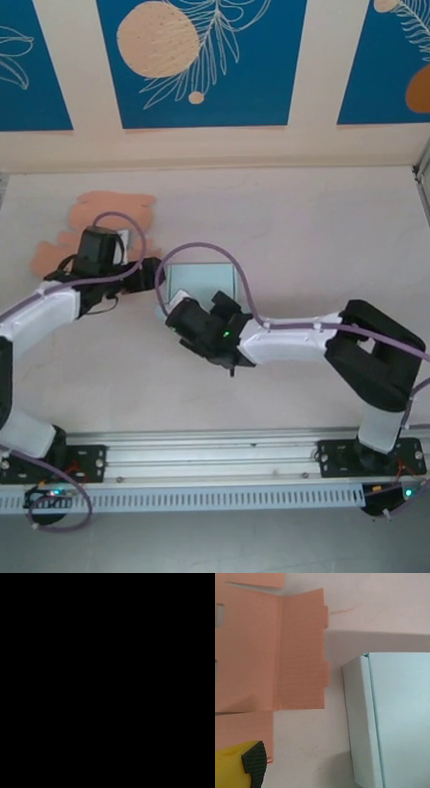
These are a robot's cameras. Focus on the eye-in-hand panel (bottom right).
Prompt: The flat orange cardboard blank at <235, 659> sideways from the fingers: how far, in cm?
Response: 8.7 cm to the left.

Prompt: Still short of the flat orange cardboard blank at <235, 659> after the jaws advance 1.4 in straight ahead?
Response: Yes.

